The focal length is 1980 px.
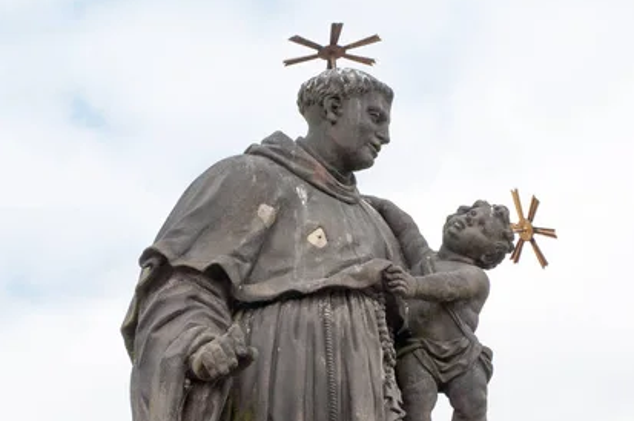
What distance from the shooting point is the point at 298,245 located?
1073 cm

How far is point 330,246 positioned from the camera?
35.3ft

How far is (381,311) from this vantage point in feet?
35.3

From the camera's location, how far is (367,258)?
426 inches

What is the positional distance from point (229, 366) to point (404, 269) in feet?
5.38

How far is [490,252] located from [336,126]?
1.15 metres

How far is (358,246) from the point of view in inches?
428

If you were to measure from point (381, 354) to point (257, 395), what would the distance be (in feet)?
2.55

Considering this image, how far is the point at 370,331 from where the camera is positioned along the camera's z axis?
34.8 ft

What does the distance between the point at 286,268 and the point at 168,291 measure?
67 centimetres

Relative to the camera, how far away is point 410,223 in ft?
38.2

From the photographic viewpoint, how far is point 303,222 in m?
10.8

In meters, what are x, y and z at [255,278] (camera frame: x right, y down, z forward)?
(-0.33, 0.37, 10.62)

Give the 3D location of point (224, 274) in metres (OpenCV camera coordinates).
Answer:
(-0.49, 0.34, 10.48)

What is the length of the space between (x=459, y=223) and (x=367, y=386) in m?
1.42

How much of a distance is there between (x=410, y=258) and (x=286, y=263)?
41.1 inches

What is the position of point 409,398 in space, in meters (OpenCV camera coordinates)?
(0.51, 1.04, 10.94)

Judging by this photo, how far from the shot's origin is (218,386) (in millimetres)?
10062
